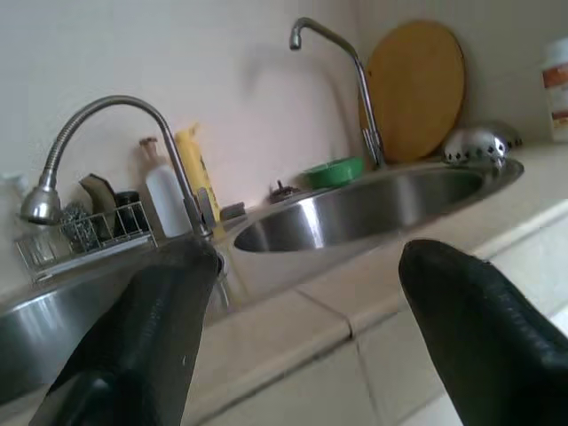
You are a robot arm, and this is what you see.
Which is closer: the point at (529, 170), the point at (41, 353)?
point at (529, 170)
The point at (94, 334) or the point at (358, 295): which one is farther away from the camera?
point at (358, 295)
How far does the camera sit from the point at (337, 200)? (in centimetres) Number only.
72.0
Length of the straight line joining the point at (340, 19) and the point at (41, 353)? (in centimetres) Number only.
87.1
how far away is the point at (138, 102) from the camera in this shot
(in centimetres) Number only.
54.8
